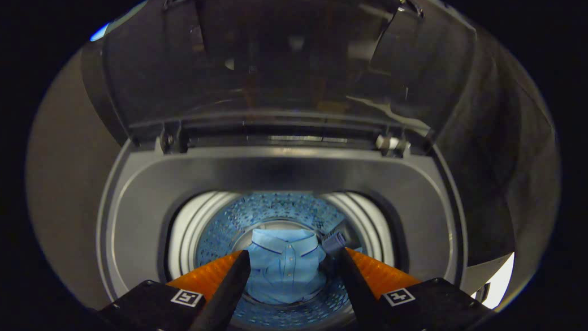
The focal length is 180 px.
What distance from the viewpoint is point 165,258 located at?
155 millimetres

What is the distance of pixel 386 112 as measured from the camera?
186mm

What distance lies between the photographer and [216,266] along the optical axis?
0.109 m

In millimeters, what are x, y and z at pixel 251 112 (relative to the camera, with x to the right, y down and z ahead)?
(-45, -65, 184)

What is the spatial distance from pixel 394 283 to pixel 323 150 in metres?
0.148

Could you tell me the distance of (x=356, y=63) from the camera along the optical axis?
5.68 inches

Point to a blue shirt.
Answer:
(285, 267)

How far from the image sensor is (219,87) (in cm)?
15.8

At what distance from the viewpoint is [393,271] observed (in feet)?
0.301

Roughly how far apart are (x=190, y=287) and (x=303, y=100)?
0.682 feet

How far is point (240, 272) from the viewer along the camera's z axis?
4.43 inches

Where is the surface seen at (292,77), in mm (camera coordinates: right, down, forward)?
(-2, -98, 158)

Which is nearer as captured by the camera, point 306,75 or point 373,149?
point 306,75

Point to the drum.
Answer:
(269,211)

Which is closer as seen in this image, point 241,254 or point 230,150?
point 241,254

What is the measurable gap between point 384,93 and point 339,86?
0.174 ft

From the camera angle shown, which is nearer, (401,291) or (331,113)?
(401,291)

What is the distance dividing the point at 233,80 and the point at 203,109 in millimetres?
50

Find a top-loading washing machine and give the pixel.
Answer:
(280, 168)

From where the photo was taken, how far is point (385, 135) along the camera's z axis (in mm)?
196
